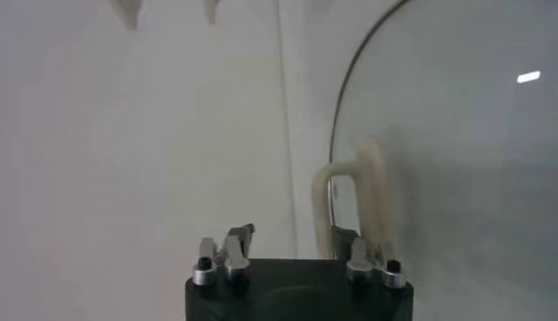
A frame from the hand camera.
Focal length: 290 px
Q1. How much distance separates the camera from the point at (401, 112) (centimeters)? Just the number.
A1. 20.2

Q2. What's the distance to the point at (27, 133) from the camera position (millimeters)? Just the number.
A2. 496

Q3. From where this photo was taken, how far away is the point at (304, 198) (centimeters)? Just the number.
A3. 45.4

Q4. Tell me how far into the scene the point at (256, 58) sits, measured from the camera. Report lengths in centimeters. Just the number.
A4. 54.1

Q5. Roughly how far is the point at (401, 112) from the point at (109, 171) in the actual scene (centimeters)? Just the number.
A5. 50.8

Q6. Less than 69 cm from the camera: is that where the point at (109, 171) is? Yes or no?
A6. Yes.

